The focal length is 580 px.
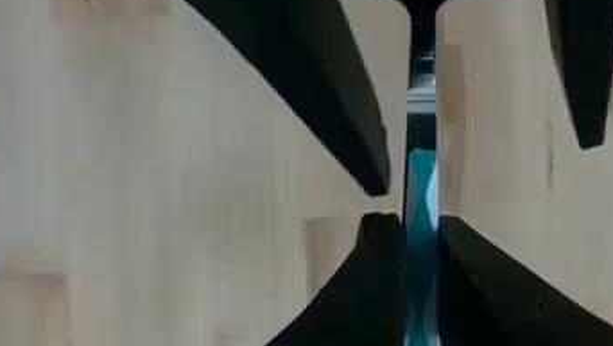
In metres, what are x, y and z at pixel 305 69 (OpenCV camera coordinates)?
(0.000, -0.018, 0.099)

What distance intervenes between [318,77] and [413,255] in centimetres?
3.4

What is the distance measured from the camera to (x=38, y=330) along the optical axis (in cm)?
22.7

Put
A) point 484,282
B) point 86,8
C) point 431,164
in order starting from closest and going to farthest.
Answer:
point 484,282
point 431,164
point 86,8

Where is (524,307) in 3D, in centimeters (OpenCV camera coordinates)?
(2.7, 1.6, 6.9)

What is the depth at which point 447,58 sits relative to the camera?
22.4 centimetres

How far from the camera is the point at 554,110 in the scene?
8.82 inches

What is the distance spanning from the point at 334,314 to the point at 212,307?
16.5 centimetres

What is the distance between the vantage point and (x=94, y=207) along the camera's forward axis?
225 millimetres

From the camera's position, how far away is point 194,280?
0.226 meters

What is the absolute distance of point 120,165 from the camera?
0.225 meters

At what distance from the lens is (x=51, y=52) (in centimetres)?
22.4

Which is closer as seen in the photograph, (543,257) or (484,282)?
(484,282)

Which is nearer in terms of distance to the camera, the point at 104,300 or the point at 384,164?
the point at 384,164

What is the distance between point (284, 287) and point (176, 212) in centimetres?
4.9

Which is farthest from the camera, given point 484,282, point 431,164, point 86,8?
point 86,8

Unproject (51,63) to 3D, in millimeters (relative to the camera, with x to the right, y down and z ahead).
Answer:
(-93, -40, 224)

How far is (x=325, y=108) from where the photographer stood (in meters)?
0.103

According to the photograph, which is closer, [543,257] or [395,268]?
[395,268]

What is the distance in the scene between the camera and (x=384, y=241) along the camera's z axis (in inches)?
3.69

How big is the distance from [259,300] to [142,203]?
5.6 centimetres

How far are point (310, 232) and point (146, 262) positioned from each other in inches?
2.43

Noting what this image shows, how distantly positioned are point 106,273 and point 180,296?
0.028 metres
